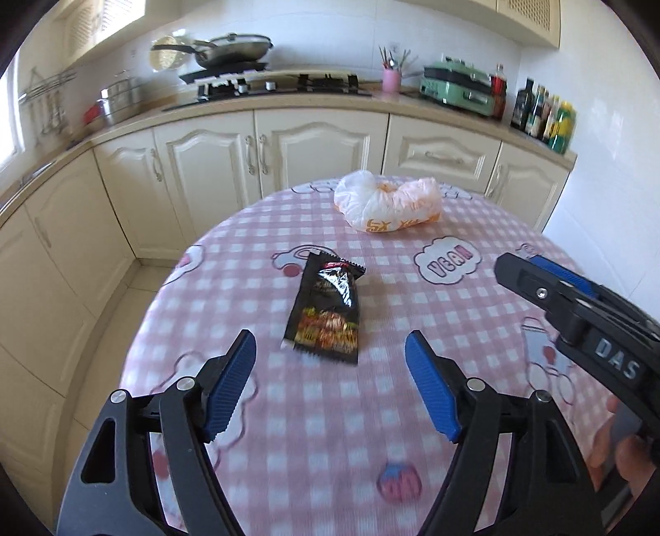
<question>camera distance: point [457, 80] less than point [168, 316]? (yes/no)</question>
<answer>No</answer>
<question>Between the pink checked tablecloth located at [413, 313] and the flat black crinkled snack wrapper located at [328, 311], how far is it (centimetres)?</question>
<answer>7.2</answer>
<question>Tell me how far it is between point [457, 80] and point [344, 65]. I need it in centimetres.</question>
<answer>57.9</answer>
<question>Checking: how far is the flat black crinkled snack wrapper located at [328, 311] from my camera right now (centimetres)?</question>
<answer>18.7</answer>
